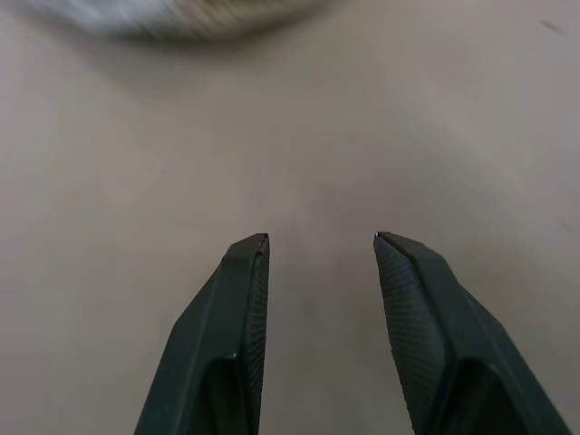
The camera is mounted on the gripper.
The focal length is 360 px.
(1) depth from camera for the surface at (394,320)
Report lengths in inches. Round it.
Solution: 3 inches
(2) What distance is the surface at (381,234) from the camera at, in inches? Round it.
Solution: 3 inches
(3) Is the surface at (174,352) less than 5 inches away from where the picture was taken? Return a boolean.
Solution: True
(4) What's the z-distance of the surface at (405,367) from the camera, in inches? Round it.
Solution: 3 inches
